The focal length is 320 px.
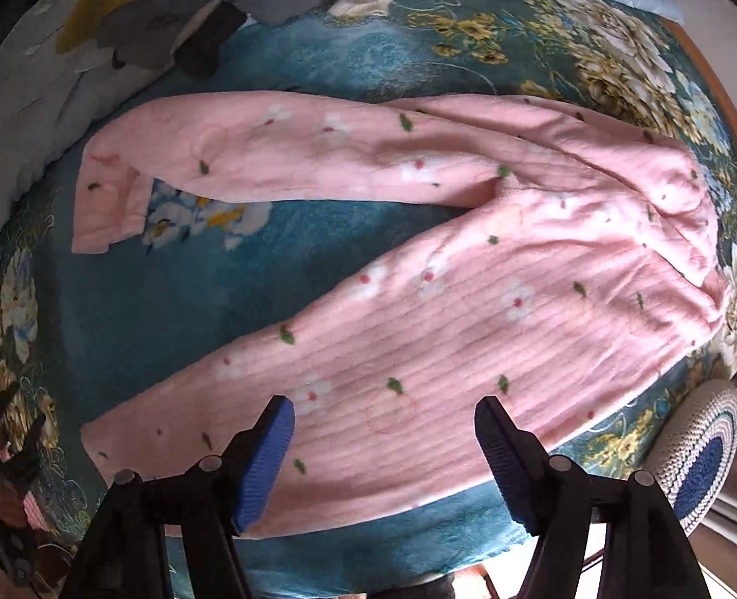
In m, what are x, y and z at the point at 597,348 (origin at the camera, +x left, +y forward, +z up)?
(-0.229, 0.251, -0.047)

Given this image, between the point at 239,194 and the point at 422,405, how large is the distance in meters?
0.258

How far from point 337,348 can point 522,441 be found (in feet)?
0.652

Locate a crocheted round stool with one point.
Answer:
(703, 454)

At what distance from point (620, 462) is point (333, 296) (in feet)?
1.352

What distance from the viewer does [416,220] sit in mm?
273

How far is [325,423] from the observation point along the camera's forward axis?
10.38 inches

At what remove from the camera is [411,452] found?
258mm

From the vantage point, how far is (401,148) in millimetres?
244

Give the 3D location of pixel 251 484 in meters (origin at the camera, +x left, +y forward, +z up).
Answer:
(0.033, 0.071, -0.050)

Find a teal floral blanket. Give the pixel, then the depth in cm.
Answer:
(168, 305), 27.9 cm

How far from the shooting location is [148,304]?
0.279 m

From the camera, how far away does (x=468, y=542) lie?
0.868 feet

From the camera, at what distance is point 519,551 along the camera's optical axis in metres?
0.267

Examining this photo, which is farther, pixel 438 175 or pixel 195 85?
pixel 195 85

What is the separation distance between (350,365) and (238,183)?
0.198m

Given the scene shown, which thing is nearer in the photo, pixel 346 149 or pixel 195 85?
pixel 346 149

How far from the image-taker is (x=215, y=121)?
0.241m
